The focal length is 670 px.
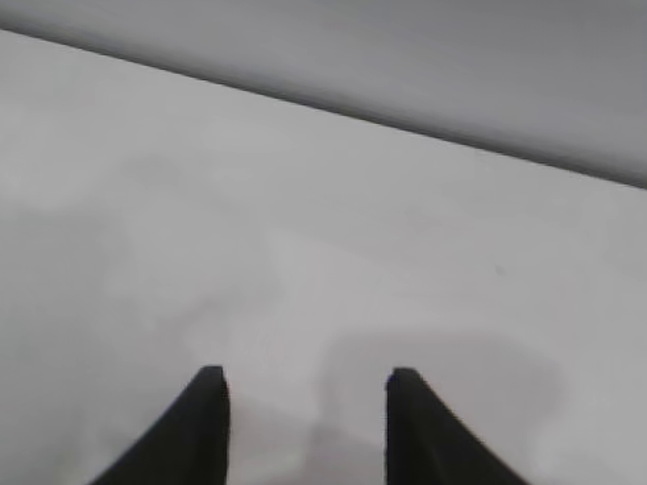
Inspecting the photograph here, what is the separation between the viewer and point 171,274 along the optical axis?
308 mm

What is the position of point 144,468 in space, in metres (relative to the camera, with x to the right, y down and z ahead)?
(-0.023, 0.028, 0.085)

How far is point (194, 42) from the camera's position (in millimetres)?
386

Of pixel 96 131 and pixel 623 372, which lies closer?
pixel 623 372

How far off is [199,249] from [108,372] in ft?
0.218

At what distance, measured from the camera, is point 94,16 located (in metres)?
0.401

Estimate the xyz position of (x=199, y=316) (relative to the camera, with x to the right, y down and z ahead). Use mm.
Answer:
(-55, 33, 298)

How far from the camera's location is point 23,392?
29.6cm

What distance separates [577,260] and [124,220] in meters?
0.204

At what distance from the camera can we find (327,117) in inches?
13.60

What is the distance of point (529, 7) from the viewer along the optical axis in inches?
11.10

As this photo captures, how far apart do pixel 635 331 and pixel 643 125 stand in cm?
10.3

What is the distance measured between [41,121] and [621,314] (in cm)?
29.9

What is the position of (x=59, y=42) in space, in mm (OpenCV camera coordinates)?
(-166, -126, 425)

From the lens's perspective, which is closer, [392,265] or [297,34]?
[392,265]

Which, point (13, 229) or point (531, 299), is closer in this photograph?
point (531, 299)

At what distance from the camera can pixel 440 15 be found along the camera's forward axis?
30.3cm

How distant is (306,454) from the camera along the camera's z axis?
10.38 inches

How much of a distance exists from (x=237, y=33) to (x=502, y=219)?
0.175 m

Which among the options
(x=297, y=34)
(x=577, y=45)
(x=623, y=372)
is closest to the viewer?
(x=623, y=372)

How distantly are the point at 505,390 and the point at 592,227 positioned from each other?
0.089m

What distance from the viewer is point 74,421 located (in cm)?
28.8

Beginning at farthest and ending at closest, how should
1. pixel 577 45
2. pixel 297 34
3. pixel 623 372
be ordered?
1. pixel 297 34
2. pixel 577 45
3. pixel 623 372
